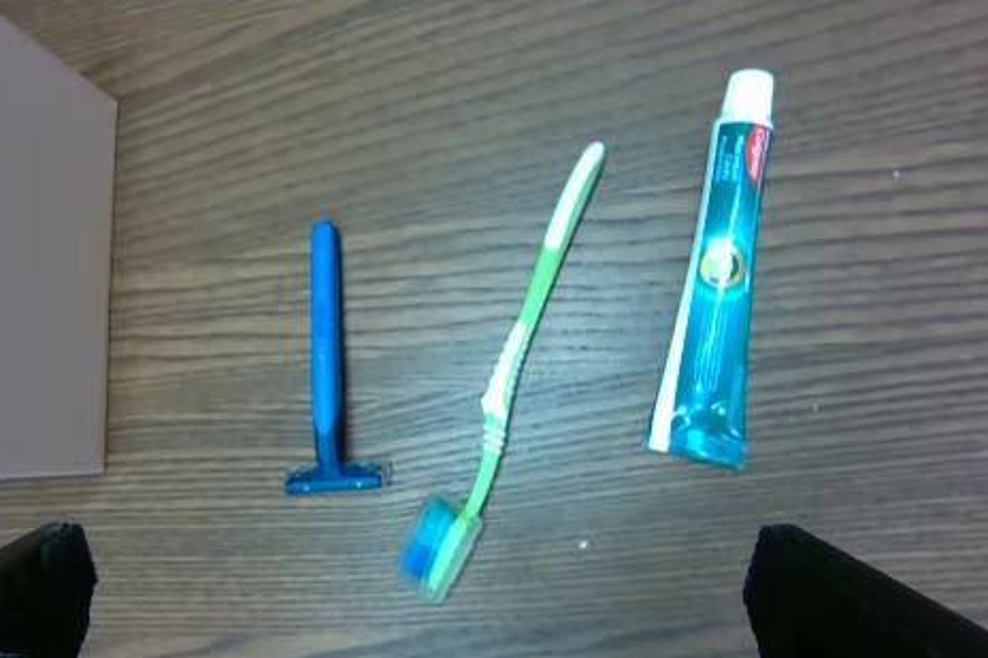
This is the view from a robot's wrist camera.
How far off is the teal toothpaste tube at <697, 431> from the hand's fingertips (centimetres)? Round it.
18 cm.
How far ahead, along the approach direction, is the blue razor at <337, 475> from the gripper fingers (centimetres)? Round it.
15 cm.
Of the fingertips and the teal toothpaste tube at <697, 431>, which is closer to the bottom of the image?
The fingertips.
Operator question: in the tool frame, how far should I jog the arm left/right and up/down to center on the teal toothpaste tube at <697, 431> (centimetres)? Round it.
Right 10 cm / down 7 cm.
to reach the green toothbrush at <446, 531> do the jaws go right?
Yes.
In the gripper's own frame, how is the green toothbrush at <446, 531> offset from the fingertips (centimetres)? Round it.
Right 1 cm / down 11 cm / forward 13 cm.
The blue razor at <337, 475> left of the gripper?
Yes.
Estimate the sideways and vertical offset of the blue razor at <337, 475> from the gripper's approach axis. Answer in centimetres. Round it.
Left 3 cm / down 10 cm.
